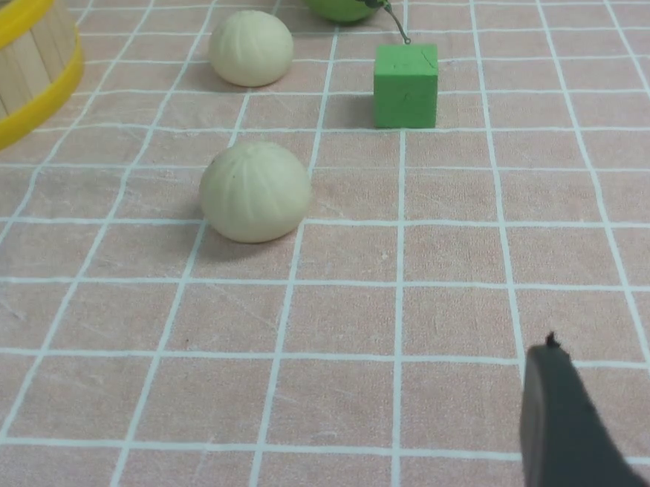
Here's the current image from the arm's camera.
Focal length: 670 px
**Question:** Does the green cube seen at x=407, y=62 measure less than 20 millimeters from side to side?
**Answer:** No

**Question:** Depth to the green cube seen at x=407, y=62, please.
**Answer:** About 15.2 inches

